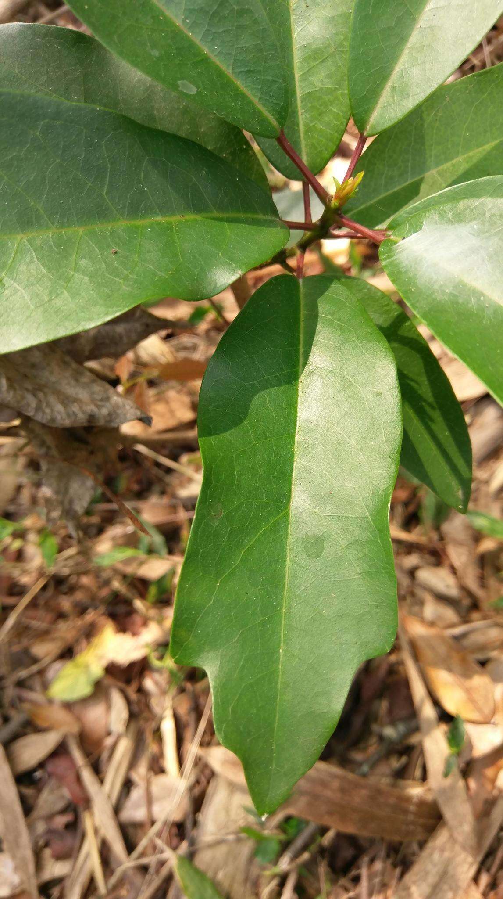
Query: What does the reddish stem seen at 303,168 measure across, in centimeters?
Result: 0.2 cm
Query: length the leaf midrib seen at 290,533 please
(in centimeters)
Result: 11.7 cm
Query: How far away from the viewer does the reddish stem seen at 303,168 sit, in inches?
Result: 8.0 in
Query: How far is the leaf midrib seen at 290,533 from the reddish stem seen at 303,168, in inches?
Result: 3.5 in
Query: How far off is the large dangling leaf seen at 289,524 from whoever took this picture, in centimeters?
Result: 18.4 cm
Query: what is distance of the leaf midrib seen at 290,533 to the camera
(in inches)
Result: 7.2 in
